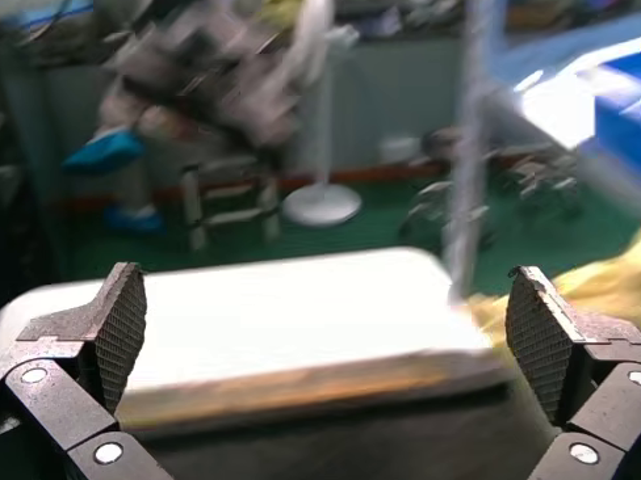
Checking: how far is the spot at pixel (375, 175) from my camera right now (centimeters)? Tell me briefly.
From where the picture was taken, the spot at pixel (375, 175) is about 282.3cm away.
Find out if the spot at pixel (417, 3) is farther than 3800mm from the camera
No
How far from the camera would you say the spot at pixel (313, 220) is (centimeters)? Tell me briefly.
From the lens, the spot at pixel (313, 220) is about 248.8cm away.
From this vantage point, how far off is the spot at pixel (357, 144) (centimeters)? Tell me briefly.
The estimated depth of the spot at pixel (357, 144) from the camera is 272.3cm.
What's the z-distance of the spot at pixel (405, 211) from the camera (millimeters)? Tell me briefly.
Looking through the camera, the spot at pixel (405, 211) is about 2637mm away.
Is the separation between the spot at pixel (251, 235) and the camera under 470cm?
Yes
